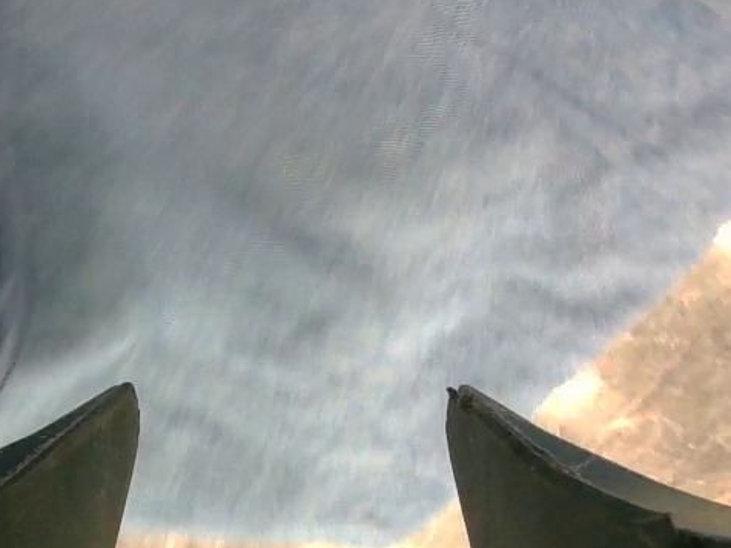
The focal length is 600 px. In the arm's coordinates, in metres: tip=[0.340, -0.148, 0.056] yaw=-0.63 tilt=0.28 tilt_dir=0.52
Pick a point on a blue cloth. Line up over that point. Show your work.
Blue cloth: at (289, 200)
Going straight down, the gripper lands at: (272, 298)
Offset right in the image ≈ 0.006 m
Offset up in the image ≈ 0.033 m
Image right, in the arm's axes = (cos(yaw), sin(yaw)) = (cos(-0.63), sin(-0.63)) = (0.808, -0.589)
Image up, in the arm's axes = (-sin(yaw), cos(yaw)) = (0.589, 0.808)
Move = offset right · image right + offset up · image up = 0.006 · (0.808, -0.589) + 0.033 · (0.589, 0.808) = (0.024, 0.023) m
New position = tip + move = (0.340, -0.148) + (0.024, 0.023) = (0.364, -0.125) m
Distance to move = √(0.024² + 0.023²) = 0.033 m
Lined up before the move (within 0.02 m)? 0.033 ≥ 0.02, so no
